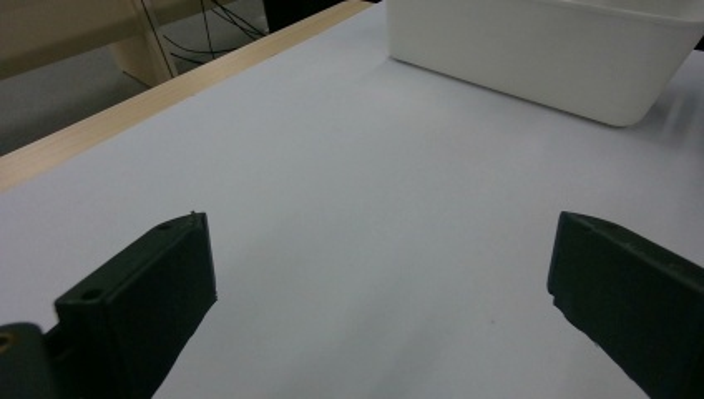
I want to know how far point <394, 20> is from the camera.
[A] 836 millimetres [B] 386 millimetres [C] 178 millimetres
[B]
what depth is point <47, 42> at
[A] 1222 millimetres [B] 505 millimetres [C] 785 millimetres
[A]
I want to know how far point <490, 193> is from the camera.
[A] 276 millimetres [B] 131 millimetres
[A]
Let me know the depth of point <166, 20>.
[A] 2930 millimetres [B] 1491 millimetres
[B]
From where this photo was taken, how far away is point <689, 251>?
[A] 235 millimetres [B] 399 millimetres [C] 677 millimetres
[A]
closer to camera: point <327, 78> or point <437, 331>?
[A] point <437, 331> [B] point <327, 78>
[A]
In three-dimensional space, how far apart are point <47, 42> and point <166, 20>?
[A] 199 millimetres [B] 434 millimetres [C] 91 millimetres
[B]
